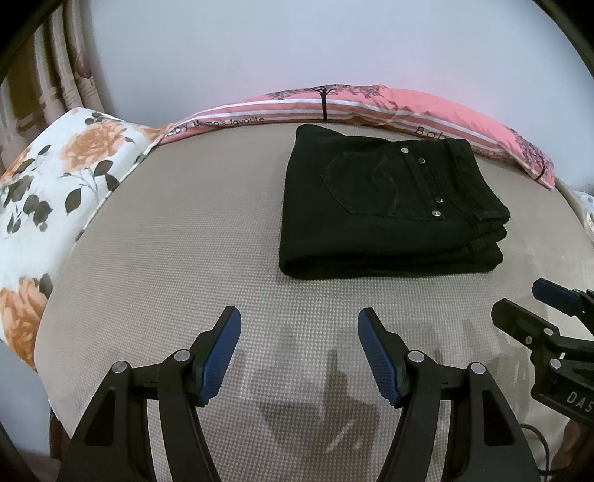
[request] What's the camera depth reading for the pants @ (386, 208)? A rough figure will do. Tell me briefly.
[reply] The range from the camera to the pants @ (386, 208) is 23 cm.
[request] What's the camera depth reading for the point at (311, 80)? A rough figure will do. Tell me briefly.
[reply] The range from the camera to the point at (311, 80) is 47 cm.
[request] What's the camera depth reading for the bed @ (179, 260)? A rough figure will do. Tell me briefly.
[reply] The range from the camera to the bed @ (179, 260) is 25 cm.
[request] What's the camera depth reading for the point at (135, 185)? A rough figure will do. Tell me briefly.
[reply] The range from the camera to the point at (135, 185) is 35 cm.
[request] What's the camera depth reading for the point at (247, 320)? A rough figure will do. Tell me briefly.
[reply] The range from the camera to the point at (247, 320) is 20 cm.
